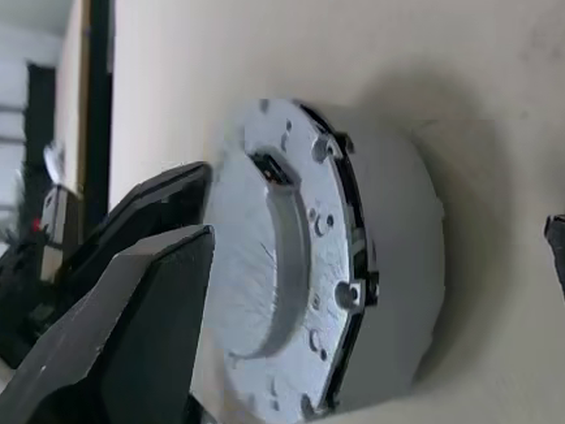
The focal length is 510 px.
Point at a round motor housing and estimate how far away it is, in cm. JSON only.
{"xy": [326, 293], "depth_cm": 10.9}
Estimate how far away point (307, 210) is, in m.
0.115
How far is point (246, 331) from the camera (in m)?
0.129
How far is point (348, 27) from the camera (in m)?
0.156
